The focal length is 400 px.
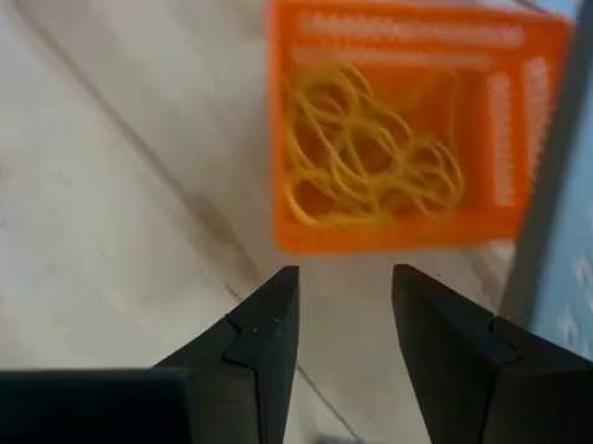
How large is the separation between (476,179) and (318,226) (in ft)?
0.376

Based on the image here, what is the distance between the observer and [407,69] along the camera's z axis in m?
0.229

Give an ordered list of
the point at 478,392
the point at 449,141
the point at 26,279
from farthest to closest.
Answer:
1. the point at 449,141
2. the point at 26,279
3. the point at 478,392

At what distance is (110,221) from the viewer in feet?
0.708

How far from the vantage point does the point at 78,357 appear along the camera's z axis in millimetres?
214

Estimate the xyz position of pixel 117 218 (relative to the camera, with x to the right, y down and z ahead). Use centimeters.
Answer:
(-9.4, -0.2, 21.6)

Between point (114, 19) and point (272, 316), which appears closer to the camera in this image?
point (272, 316)

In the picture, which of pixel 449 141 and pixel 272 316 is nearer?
pixel 272 316

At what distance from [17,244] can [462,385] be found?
0.221 meters

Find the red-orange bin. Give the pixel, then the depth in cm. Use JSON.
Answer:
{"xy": [399, 130], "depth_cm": 23.3}

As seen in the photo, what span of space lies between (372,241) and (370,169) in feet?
0.174

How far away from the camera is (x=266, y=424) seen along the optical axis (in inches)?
2.60

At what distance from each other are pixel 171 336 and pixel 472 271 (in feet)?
0.600

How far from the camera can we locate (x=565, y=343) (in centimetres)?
10.3

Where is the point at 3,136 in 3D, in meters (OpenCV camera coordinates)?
(-0.147, -0.043, 0.208)

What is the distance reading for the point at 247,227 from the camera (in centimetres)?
22.7

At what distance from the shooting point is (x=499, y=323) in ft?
0.234

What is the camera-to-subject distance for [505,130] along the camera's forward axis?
23.7cm
